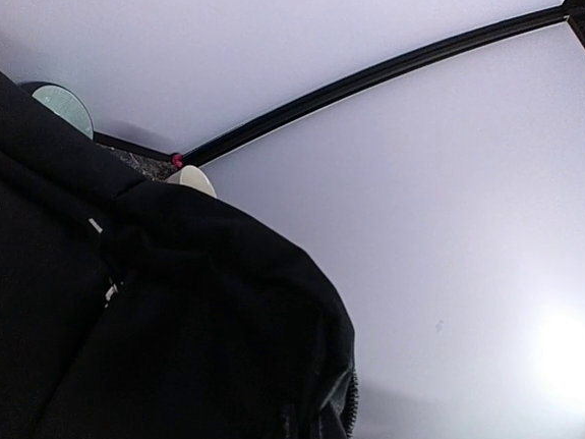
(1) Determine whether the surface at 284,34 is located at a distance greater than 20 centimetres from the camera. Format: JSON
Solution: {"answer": true}
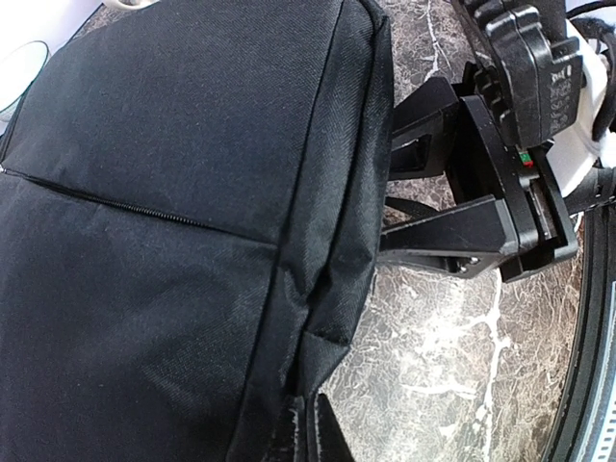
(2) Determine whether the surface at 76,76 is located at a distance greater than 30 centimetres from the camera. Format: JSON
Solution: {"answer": false}
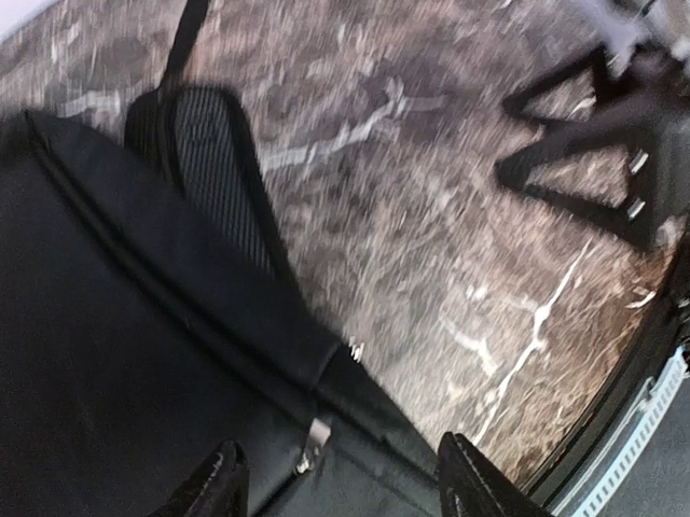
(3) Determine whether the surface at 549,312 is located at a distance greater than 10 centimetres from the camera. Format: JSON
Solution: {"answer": true}
